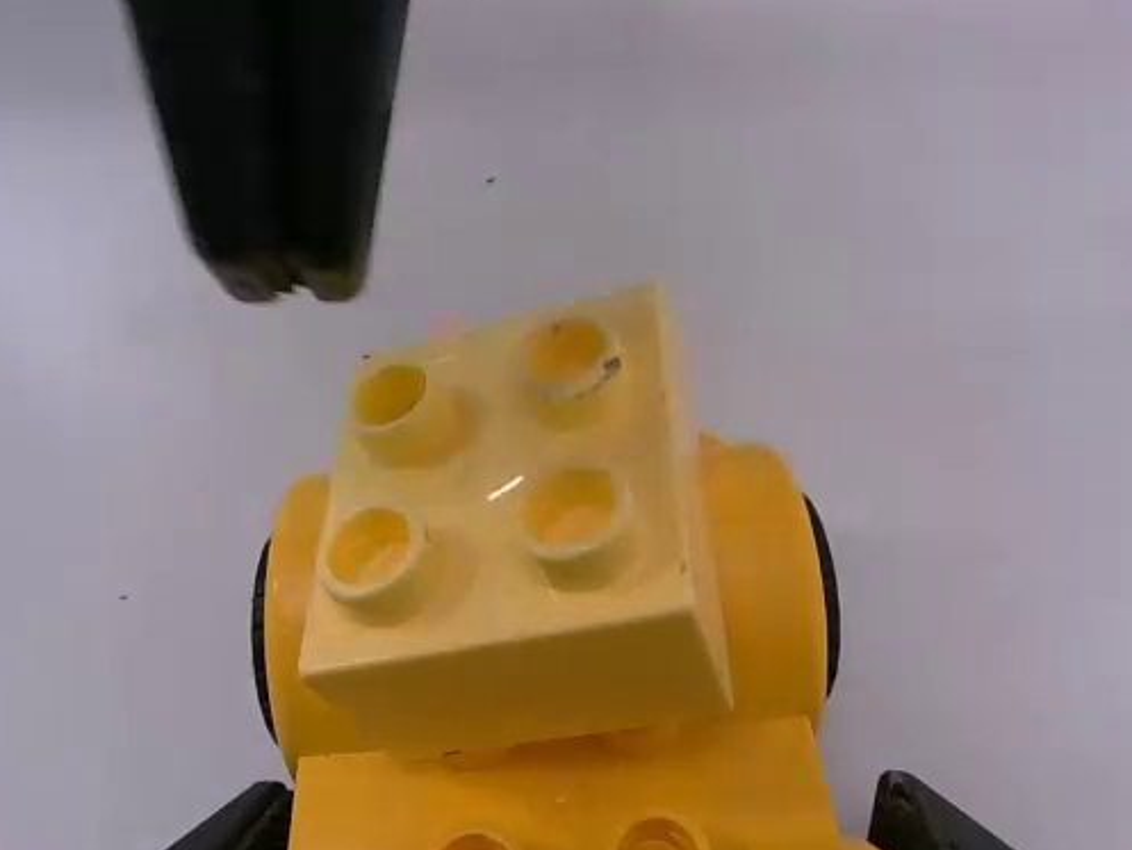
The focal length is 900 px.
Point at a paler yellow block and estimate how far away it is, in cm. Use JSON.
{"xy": [515, 589], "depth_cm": 7.1}
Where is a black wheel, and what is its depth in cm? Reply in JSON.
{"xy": [818, 536], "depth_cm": 9.5}
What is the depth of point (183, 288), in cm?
17.3
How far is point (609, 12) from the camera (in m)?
0.247
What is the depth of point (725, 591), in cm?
8.8
